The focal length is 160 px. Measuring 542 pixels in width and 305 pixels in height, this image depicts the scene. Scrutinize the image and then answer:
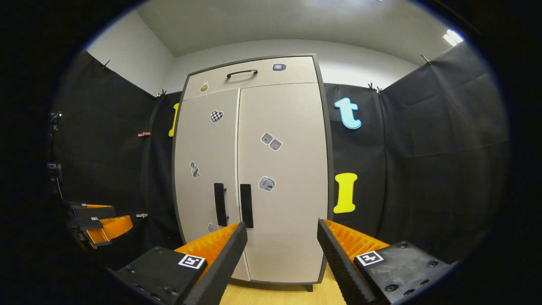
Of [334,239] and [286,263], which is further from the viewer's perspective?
[286,263]

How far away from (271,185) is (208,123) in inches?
10.55

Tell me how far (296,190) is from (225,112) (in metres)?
0.317

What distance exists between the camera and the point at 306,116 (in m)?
0.421

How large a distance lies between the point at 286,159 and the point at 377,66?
5.773ft

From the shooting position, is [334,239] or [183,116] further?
[183,116]

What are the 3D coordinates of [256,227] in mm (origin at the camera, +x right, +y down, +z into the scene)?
(-44, 243, 396)

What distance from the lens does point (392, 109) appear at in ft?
2.917

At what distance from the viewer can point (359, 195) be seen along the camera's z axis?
95.7cm

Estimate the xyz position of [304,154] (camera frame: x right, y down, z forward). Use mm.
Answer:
(88, 7, 408)

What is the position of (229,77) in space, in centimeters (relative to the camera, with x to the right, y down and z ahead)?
(-15.2, -30.5, 48.9)

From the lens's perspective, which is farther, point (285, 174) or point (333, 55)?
point (333, 55)

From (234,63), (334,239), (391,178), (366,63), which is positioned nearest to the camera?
(334,239)

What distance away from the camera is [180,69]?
1408 millimetres

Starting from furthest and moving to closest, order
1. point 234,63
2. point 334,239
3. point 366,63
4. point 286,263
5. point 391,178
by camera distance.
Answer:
point 366,63 → point 391,178 → point 234,63 → point 286,263 → point 334,239

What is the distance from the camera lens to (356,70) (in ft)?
3.885

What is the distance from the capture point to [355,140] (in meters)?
1.006

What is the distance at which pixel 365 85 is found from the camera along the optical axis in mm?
1137

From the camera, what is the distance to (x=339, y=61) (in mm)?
1230

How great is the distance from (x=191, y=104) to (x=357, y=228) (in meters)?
1.333

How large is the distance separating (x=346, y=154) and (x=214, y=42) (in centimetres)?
202.8

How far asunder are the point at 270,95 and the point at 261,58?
0.754ft

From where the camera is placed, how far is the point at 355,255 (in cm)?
6.7
